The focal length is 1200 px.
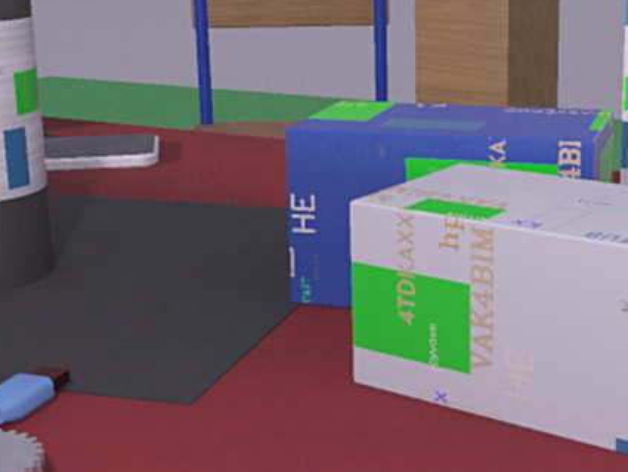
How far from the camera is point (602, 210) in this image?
0.379 metres

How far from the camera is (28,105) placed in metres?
0.528

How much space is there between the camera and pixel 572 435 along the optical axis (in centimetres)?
36.8

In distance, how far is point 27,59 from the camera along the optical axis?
52.5 centimetres

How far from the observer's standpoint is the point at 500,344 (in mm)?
377

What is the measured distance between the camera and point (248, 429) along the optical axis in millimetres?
388

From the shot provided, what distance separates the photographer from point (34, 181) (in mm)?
537

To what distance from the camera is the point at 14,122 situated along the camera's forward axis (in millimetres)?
521

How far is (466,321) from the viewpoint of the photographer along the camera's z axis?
383 millimetres
